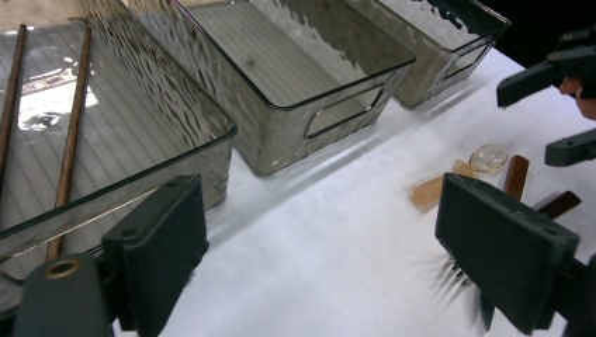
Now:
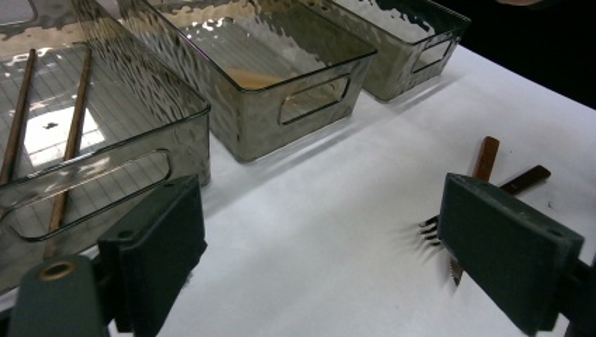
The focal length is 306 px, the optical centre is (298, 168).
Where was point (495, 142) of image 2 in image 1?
[525, 162]
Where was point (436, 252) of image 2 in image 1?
[463, 289]
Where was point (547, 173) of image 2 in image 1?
[577, 200]
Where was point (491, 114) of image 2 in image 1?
[518, 127]
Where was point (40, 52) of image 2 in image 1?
[31, 29]
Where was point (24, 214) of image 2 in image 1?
hidden
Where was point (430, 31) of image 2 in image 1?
[463, 29]
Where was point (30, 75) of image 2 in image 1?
[20, 57]
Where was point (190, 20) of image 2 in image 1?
out of view
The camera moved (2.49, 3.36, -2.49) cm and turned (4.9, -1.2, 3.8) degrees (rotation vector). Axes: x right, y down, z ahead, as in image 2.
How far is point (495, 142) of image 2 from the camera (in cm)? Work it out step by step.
Same point in image 1: (525, 162)
Lens distortion: small
Without the rotation = (525, 162) rotated by (-4.9, 1.2, -3.8) degrees = (535, 173)
Shift in x = 535 − 495 = 40 px
Pixels from centre = 535 − 298 = 237 px
Depth = (focal length × move right − pixels from centre × move ahead) / shift = (306 × 2.49 − 237 × (-2.49)) / 40 = (761.94 − (-590.13)) / 40 = 1352.07 / 40 = 33.8 cm
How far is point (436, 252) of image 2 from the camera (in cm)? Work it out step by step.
Same point in image 1: (463, 289)
Lens distortion: small
Without the rotation = (463, 289) rotated by (-4.9, 1.2, -3.8) degrees = (487, 310)
Shift in y = 310 − 252 = 58 px
Pixels from centre = 310 − 168 = 142 px
Depth = (focal length × move down − pixels from centre × move ahead) / shift = (306 × 3.36 − 142 × (-2.49)) / 58 = (1028.16 − (-353.58)) / 58 = 1381.74 / 58 = 23.8 cm
